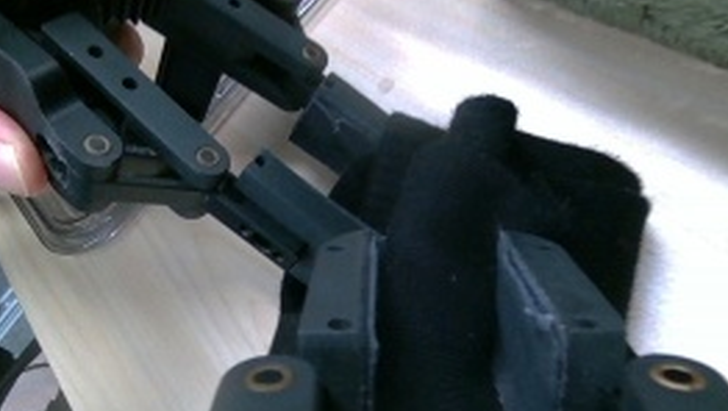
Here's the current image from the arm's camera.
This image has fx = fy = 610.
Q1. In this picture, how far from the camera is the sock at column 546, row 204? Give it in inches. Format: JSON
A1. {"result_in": 3.9}

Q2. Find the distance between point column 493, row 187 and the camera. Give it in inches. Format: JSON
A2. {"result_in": 3.8}

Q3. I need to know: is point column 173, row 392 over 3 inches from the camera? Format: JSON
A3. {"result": true}

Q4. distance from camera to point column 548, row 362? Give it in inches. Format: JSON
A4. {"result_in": 2.8}

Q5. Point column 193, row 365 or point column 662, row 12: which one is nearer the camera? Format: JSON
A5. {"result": "point column 662, row 12"}

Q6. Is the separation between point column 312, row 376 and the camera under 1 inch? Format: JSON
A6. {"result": false}

